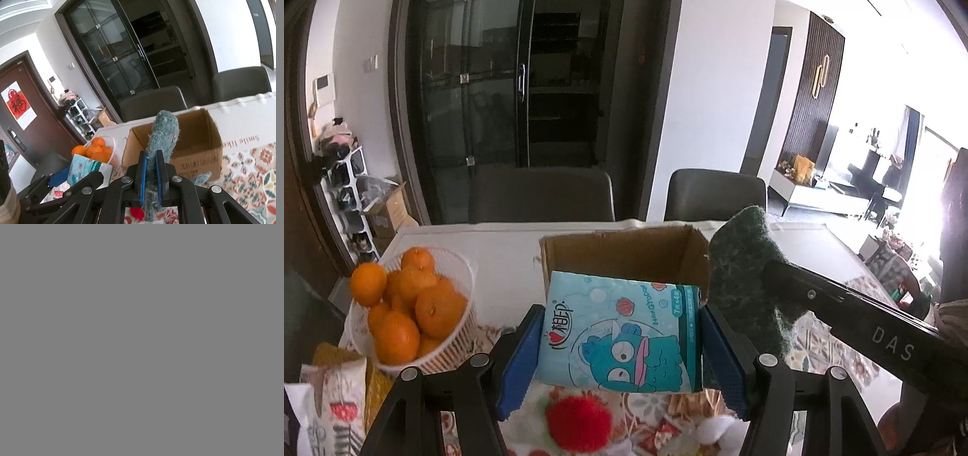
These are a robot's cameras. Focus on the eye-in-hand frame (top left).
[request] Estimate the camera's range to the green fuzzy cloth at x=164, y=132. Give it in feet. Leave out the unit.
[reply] 0.4
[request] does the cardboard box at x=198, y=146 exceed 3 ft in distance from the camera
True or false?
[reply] False.
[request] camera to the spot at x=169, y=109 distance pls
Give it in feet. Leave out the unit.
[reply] 2.1
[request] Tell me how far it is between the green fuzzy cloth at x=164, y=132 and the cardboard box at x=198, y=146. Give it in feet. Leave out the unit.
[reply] 1.1
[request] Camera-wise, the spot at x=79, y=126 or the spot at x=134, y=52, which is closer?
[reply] spot at x=134, y=52
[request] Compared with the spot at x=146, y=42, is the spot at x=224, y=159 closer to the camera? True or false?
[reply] True.
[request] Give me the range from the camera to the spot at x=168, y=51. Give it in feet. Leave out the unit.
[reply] 9.4
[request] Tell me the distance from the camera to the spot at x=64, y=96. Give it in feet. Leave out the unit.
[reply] 5.8
